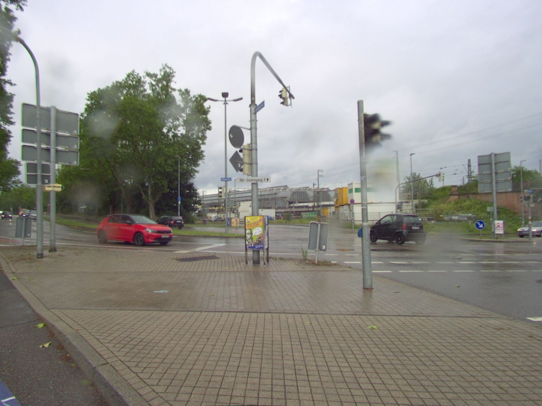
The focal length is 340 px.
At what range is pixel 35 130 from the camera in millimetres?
10493

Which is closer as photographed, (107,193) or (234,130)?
(234,130)

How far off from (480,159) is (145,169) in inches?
1593

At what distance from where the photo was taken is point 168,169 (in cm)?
4232

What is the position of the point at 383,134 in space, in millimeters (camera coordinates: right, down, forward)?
(2070, -1241, 6394)

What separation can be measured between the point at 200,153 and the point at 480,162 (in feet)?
110

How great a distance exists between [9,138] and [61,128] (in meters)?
46.2

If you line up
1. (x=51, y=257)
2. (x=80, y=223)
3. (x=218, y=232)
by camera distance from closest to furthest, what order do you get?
(x=51, y=257)
(x=218, y=232)
(x=80, y=223)

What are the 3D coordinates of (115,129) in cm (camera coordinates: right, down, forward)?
(-1804, -828, 3810)

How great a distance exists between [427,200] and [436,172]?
106 ft

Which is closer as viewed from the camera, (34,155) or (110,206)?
(34,155)

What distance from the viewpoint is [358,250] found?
12274 millimetres

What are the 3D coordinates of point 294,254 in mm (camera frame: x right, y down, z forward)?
(724, 1597, 10797)

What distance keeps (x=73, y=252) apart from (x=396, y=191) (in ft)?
115

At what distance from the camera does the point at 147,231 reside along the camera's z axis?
14571 mm

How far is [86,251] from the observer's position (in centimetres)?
990

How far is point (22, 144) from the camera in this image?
33.6 ft

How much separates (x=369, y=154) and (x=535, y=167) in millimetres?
54307

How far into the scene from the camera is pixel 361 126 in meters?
6.44

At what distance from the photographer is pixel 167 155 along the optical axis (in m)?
50.7

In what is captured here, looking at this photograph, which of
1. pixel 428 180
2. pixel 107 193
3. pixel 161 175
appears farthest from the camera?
pixel 428 180

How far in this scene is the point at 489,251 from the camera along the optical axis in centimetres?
2305
